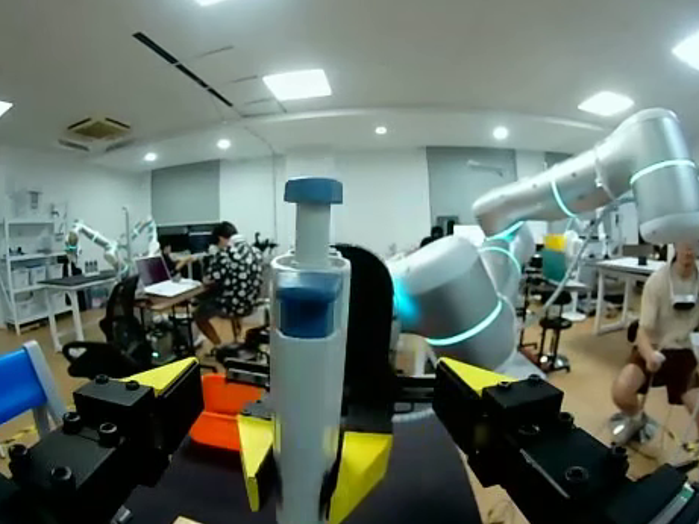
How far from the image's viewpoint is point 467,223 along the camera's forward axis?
528.5 cm

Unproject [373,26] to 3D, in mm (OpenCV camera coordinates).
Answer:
(228, -1730, 1912)

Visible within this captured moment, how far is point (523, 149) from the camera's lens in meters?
5.082

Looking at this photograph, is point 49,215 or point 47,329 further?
point 49,215

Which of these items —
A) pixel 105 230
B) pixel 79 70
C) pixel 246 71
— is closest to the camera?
pixel 79 70

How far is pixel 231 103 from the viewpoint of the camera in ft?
10.338

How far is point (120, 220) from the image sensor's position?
474.3 centimetres

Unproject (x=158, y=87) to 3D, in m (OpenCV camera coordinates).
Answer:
(-1.804, -1.687, 2.356)

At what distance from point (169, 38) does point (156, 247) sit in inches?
81.97

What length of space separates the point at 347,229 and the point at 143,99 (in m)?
3.661

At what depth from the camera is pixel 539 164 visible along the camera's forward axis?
5086mm

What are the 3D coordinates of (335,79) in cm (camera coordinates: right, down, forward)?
(-9.9, -181.2, 283.4)

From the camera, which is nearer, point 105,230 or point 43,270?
point 43,270

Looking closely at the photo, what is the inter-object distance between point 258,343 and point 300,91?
250.7cm

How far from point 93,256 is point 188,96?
10.253 ft

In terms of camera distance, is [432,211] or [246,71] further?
[432,211]

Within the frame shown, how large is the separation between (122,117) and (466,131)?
464.6 cm

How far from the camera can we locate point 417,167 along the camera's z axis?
522.6 centimetres

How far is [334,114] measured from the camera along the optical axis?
3.613 metres

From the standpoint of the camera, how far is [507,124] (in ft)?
12.547

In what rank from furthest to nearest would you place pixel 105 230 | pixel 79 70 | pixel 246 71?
pixel 105 230 → pixel 246 71 → pixel 79 70

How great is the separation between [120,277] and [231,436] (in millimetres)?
2639

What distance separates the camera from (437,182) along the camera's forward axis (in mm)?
5251
